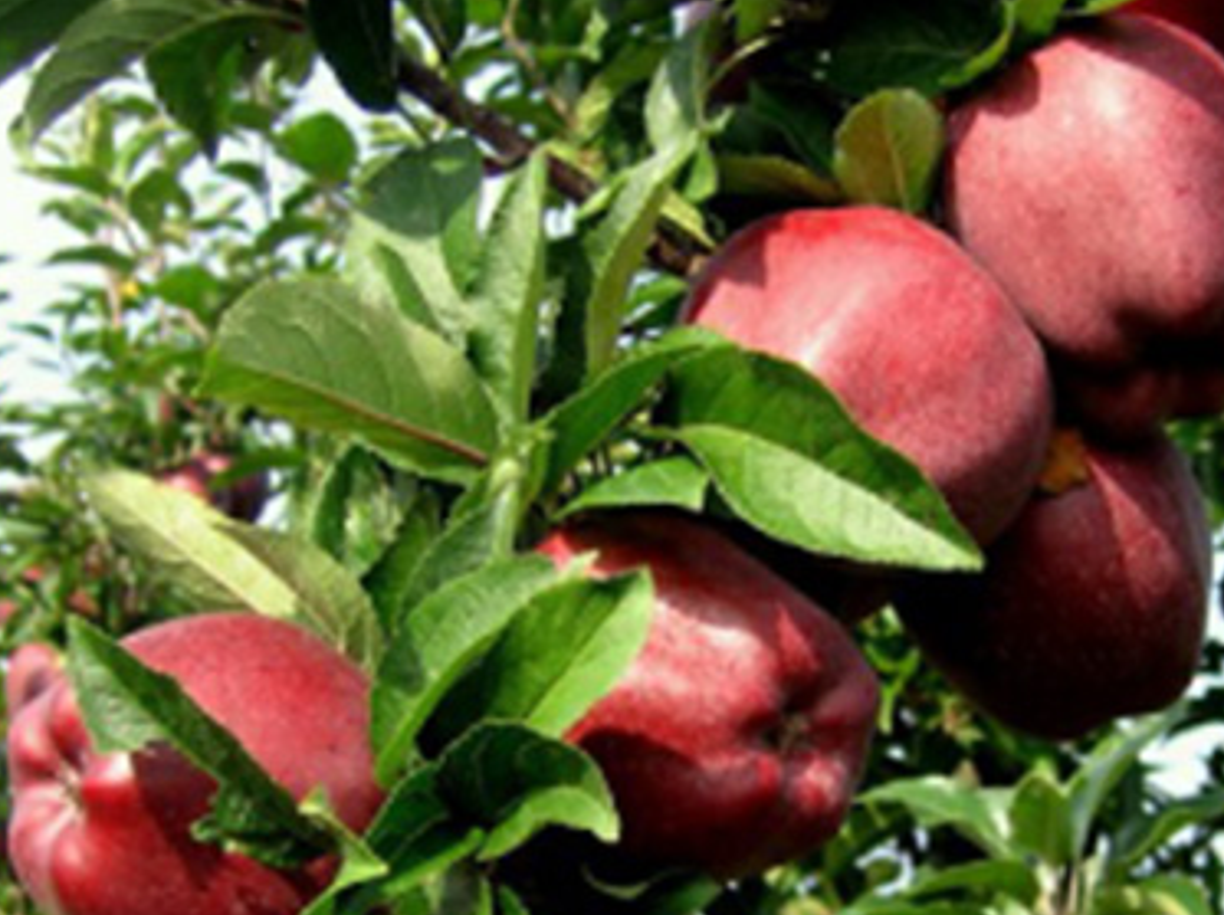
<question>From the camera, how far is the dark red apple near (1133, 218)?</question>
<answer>The depth is 62 cm.</answer>
